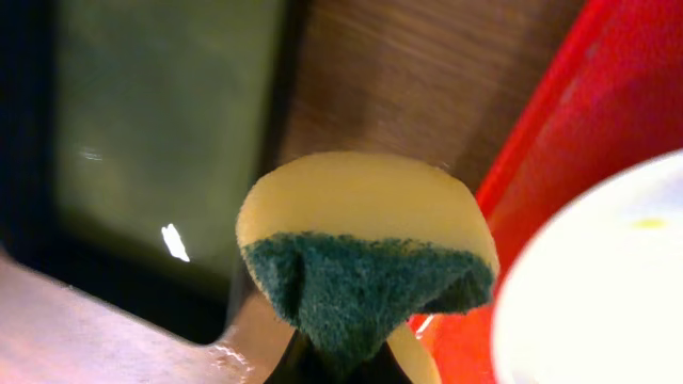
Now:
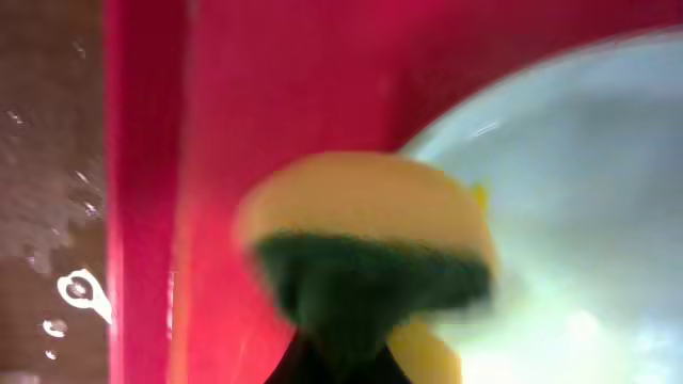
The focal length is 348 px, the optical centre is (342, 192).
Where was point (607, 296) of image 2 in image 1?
out of view
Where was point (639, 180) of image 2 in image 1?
out of view
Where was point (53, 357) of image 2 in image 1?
hidden
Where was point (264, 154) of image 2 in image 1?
[567, 191]
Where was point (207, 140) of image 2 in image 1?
[531, 172]
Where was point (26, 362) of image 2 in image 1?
hidden
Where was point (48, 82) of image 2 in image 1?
[441, 110]
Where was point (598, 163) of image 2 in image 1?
out of view
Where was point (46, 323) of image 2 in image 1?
hidden
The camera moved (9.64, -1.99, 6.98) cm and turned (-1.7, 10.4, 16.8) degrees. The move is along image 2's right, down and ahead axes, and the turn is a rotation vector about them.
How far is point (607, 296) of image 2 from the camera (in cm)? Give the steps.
In image 1: out of view, so can't triangulate
Depth by eye ≈ 11.4 cm
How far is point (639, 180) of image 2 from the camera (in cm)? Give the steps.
In image 1: out of view, so can't triangulate
Depth by eye ≈ 10.3 cm
